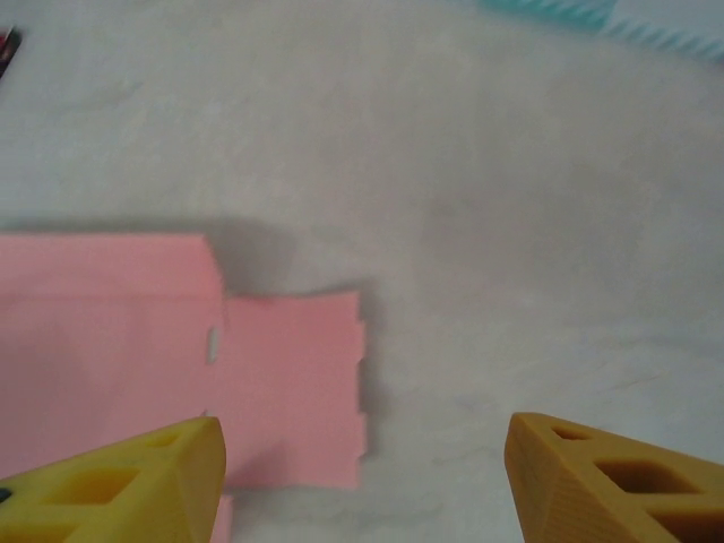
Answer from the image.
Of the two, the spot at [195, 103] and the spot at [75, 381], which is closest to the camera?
The spot at [75, 381].

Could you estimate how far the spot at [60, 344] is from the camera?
0.250 metres.

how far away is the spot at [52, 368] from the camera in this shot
0.246 metres.

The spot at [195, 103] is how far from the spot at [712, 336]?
0.342 metres.

